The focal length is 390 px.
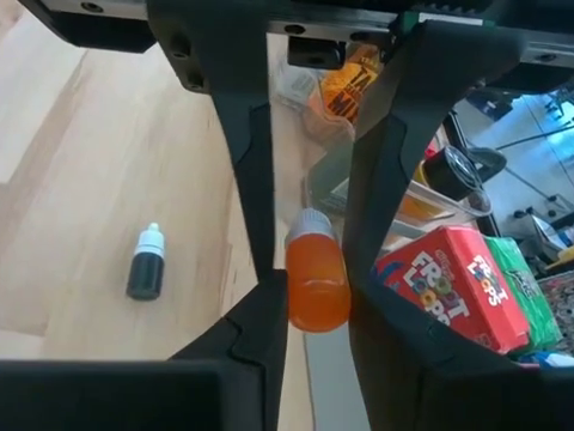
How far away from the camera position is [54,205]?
229 mm

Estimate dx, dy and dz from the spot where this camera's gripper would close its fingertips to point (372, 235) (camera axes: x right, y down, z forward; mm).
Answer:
(14, -13, 4)

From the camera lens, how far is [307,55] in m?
0.142

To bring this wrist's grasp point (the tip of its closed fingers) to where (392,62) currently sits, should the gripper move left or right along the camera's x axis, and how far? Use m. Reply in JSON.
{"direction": "right", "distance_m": 0.021}

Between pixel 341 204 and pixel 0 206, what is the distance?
0.240 metres

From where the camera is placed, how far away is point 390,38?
0.118m

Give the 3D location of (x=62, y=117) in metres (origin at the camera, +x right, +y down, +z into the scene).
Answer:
(-0.152, -0.066, 0.262)

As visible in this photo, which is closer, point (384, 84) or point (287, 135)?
point (384, 84)

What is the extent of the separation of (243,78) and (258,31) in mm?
12

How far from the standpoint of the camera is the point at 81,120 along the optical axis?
27.0cm

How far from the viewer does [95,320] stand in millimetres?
209

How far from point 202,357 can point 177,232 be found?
8.55 inches

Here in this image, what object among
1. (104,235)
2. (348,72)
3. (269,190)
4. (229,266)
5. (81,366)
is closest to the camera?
(81,366)

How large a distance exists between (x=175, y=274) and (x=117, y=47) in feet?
0.487

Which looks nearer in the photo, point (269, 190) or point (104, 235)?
point (269, 190)

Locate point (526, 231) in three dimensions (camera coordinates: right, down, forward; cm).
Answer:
(177.4, 12.0, 284.7)

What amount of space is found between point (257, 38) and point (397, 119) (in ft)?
0.141

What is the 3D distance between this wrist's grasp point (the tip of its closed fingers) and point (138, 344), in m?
0.152

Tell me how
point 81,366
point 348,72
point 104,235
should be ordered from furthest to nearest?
point 348,72, point 104,235, point 81,366

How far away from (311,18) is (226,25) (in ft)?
0.095

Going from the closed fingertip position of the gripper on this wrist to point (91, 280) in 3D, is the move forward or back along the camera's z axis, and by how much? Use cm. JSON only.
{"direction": "forward", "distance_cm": 11.0}

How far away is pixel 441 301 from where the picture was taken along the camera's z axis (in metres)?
0.227

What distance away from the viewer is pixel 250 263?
290 mm

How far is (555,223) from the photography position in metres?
3.154

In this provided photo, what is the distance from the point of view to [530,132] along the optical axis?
14.470 ft

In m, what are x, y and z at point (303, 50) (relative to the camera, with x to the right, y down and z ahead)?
(0.006, -0.059, 0.140)

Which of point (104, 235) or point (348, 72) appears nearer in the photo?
point (104, 235)
